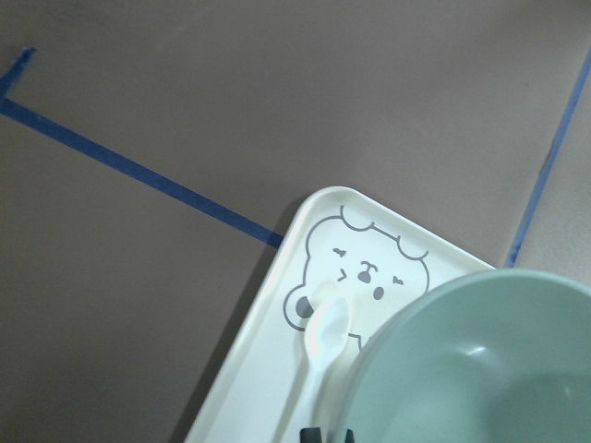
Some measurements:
### If you measured from the camera, how much farther would the spot at pixel [24, 172] be than the held bowls @ [481, 368]? Answer in millimeters. Number only.
69

### Need depth of the spot at pixel [517, 146] from the camera. Answer in millimeters. Number only.
380

### How much distance separates the camera from the spot at pixel [410, 422]? Answer in millimeters. Number only.
193

### Less than 370 mm between the lens and the spot at pixel [500, 325]?
yep

### What's the range from the camera to the spot at pixel [164, 247]? Answer in millimeters. Number only.
292

### Report the depth value at the spot at pixel [30, 30]. Answer in millimeters. Number only.
267

### Find the distance between the spot at pixel [78, 46] and the camera. Answer in millimeters. Number only.
275

### how far is the held bowls @ [481, 368] from the spot at pixel [164, 247] in real life
Answer in millimeters. Number only.
204

